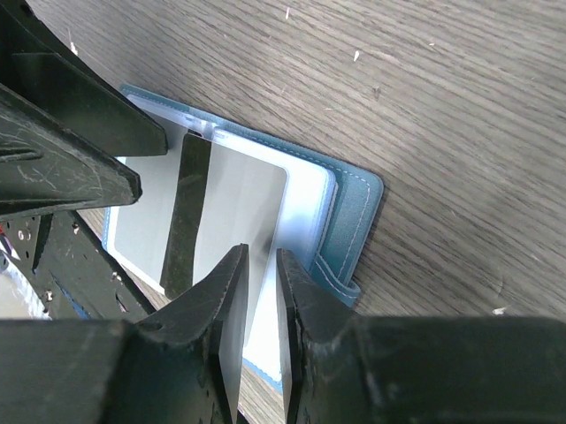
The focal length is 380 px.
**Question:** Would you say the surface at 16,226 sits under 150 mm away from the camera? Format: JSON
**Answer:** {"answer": false}

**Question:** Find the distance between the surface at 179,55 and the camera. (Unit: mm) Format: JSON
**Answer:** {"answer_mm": 183}

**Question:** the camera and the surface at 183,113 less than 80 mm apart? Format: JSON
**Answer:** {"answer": false}

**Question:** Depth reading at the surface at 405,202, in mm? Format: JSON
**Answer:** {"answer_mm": 131}

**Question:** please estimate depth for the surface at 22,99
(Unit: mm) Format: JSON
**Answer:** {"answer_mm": 129}

